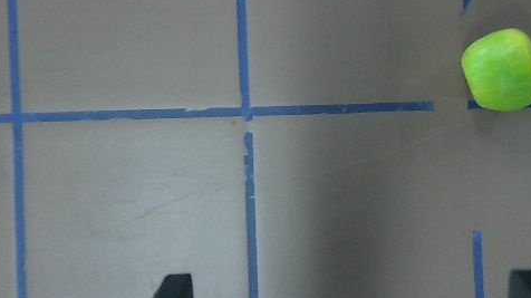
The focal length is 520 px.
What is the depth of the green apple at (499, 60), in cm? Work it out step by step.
True size ≈ 8.0 cm
Endpoints: (489, 33), (518, 108)
Apparent size = √((518 - 489)² + (108 - 33)²) = 80 px
Depth = focal length · true size / apparent size = 520 · 8.0 / 80 = 52.0 cm
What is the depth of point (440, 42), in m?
0.56
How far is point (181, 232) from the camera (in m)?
0.54
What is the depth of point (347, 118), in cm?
55.0
